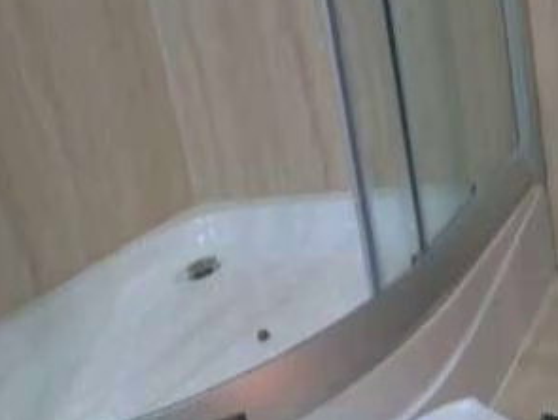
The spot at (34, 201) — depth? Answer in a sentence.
The camera is 1231 mm from the spot at (34, 201).
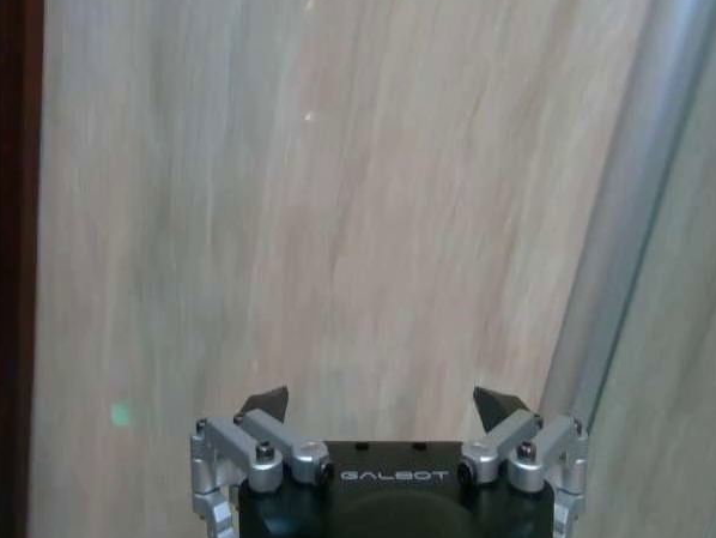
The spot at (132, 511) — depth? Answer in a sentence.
The camera is 279 mm from the spot at (132, 511).
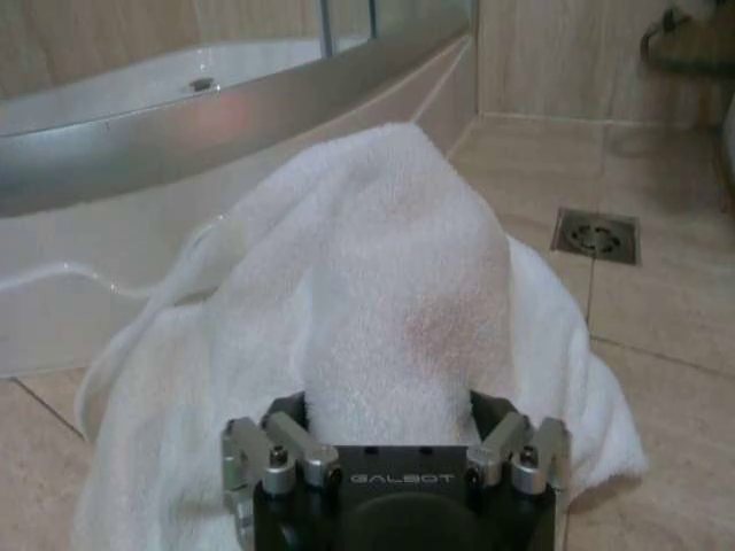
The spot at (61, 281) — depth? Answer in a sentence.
The camera is 352 mm from the spot at (61, 281).
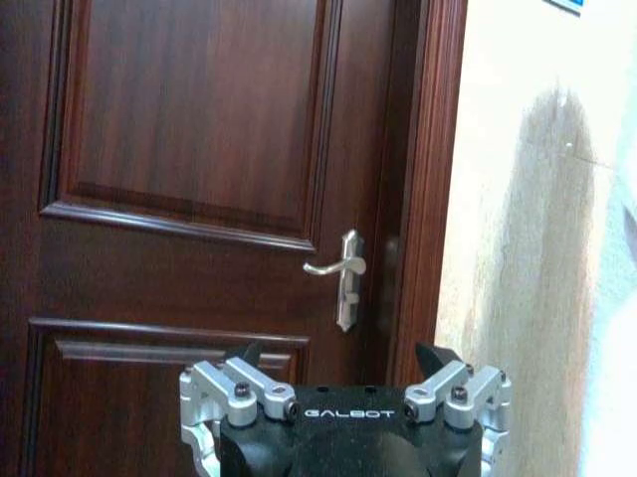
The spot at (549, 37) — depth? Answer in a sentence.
The camera is 593 mm from the spot at (549, 37).
